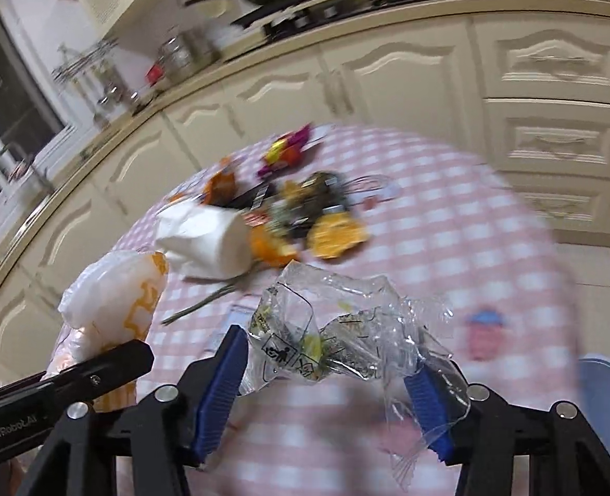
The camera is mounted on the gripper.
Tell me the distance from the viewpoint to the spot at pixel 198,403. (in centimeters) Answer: 7.6 centimeters
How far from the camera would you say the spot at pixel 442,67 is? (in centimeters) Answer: 63.0 centimeters
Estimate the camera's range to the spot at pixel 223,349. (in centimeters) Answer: 10.1 centimeters
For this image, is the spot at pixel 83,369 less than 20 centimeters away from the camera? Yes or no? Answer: yes
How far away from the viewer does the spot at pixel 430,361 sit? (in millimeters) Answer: 89 millimeters
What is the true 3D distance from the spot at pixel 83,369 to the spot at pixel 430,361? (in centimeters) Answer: 14.4 centimeters
